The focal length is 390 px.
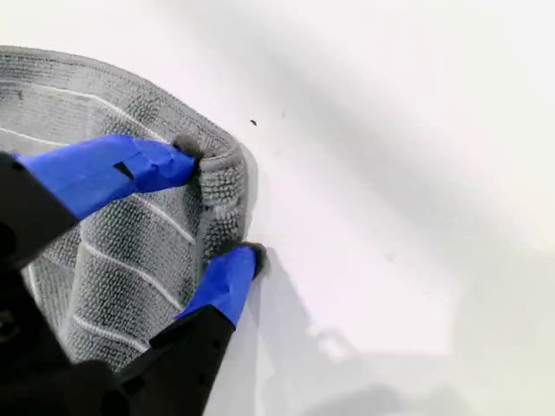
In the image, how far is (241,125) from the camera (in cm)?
14.5

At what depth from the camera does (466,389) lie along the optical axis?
128mm

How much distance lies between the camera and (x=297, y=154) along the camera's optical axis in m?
0.139

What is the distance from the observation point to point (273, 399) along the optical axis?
0.152m

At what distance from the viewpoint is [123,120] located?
0.513 ft

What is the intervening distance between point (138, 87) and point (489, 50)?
0.123 meters

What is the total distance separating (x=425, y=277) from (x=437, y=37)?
0.249 feet

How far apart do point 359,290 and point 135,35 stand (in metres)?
0.132

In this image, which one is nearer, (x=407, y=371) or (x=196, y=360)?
(x=196, y=360)

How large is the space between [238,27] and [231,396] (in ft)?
0.469

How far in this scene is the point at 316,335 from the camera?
143mm

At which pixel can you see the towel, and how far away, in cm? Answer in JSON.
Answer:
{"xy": [114, 243], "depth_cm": 15.4}

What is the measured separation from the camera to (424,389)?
0.133 meters

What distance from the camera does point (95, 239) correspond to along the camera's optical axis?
154mm

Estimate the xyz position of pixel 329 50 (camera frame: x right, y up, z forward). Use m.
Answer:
(0.017, 0.053, 0.133)

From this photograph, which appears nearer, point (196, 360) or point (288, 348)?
point (196, 360)

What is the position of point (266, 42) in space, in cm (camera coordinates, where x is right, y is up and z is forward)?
(-0.5, 5.9, 14.0)
